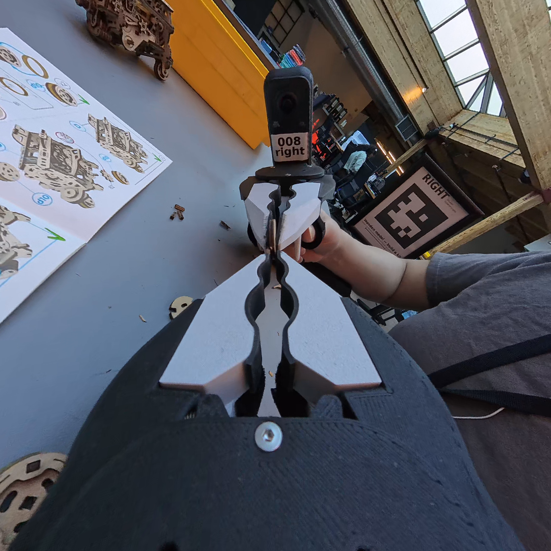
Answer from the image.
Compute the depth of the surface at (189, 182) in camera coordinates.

0.251 m

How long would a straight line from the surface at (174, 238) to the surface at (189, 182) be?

0.093 m

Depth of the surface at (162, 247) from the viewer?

0.179 m

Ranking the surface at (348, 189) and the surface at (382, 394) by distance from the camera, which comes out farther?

The surface at (348, 189)

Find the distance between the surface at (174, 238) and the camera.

0.192 m

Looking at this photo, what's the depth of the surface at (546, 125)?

3.416 m

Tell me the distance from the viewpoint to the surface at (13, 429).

0.085 m

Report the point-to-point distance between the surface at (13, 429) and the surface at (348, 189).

4.029 m

